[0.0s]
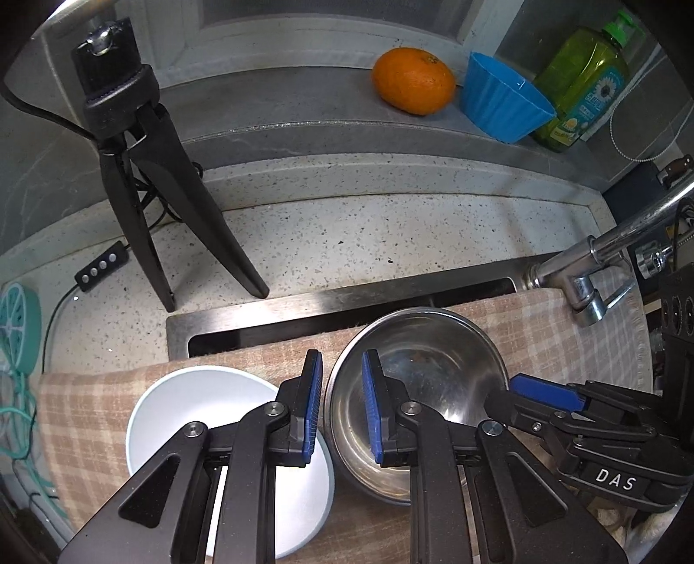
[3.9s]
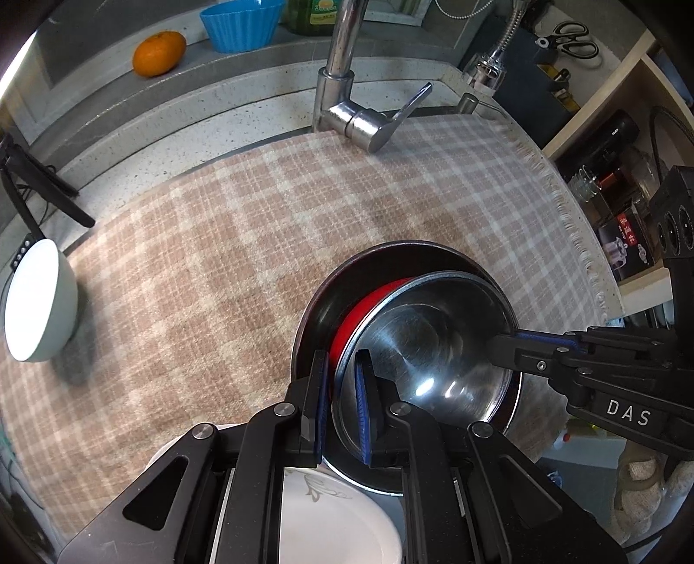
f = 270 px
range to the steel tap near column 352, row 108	0.22 meters
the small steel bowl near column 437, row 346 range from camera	0.15 meters
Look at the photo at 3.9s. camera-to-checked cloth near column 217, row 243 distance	0.20 meters
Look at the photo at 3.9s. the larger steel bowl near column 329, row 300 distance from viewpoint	0.13 meters
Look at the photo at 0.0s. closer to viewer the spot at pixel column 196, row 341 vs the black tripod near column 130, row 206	The black tripod near column 130, row 206
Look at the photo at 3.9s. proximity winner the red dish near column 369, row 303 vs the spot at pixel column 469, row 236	The red dish near column 369, row 303
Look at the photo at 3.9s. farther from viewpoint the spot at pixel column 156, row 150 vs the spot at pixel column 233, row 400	The spot at pixel column 156, row 150
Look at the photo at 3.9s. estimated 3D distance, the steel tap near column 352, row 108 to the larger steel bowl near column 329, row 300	0.20 meters
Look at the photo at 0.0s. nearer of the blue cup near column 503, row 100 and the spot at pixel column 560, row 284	The blue cup near column 503, row 100
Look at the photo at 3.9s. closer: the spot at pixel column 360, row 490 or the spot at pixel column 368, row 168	The spot at pixel column 360, row 490
